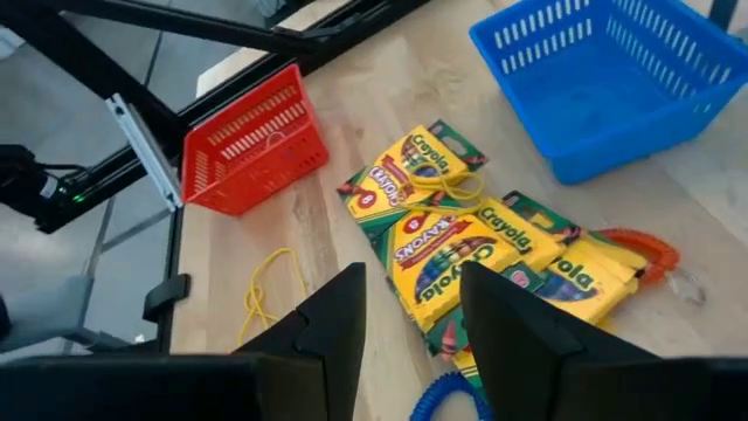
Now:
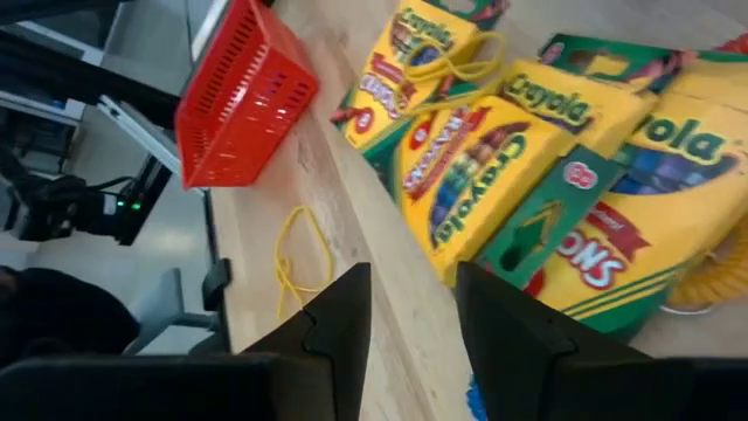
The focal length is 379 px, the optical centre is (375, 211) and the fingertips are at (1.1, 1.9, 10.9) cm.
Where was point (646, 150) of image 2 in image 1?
[556, 274]
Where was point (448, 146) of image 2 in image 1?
[436, 238]
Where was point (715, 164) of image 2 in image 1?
[587, 291]
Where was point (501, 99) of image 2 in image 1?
[477, 219]
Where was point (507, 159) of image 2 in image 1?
[480, 258]
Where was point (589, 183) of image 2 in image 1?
[524, 284]
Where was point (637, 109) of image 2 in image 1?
[555, 250]
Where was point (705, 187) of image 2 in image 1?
[581, 302]
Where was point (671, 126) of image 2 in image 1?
[570, 265]
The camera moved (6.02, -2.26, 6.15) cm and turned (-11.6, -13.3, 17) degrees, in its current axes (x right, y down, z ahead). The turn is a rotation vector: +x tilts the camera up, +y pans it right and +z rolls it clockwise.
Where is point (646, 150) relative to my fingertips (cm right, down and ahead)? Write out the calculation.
Match in image 1: (556, 274)
Lens distortion: small
Without the rotation = (556, 274) rotated by (11.6, 13.3, -17) degrees = (680, 122)
Parallax in x = 680 - 646 = 34 px
Pixels from centre = 680 - 375 = 305 px
Depth = (focal length * move right - pixels from centre * move ahead) / parallax = (379 * 6.02 - 305 * 6.15) / 34 = (2281.58 - 1875.75) / 34 = 405.83 / 34 = 11.9 cm
Right of the camera ~ 8.7 cm
Down from the camera ~ -1.9 cm
From the fingertips = (right, down, depth) - fingertips = (8.7, -1.9, 11.9) - (1.1, 1.9, 10.9) = (7.6, -3.8, 1.0) cm
Would closing now pinch that exact spot? no
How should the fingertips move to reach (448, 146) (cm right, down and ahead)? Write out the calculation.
Match in image 1: (436, 238)
Lens distortion: small
Without the rotation = (436, 238) rotated by (11.6, 13.3, -17) degrees = (526, 126)
Parallax in x = 526 - 448 = 78 px
Pixels from centre = 526 - 375 = 151 px
Depth = (focal length * move right - pixels from centre * move ahead) / parallax = (379 * 6.02 - 151 * 6.15) / 78 = (2281.58 - 928.65) / 78 = 1352.93 / 78 = 17.3 cm
Right of the camera = (x - centre x) * depth / focal length = (448 - 375) * 17.3 / 379 = 3.3 cm
Down from the camera = (y - centre y) * depth / focal length = (146 - 211) * 17.3 / 379 = -3.0 cm
From the fingertips = (right, down, depth) - fingertips = (3.3, -3.0, 17.3) - (1.1, 1.9, 10.9) = (2.2, -4.9, 6.4) cm
Would closing now pinch that exact spot? no
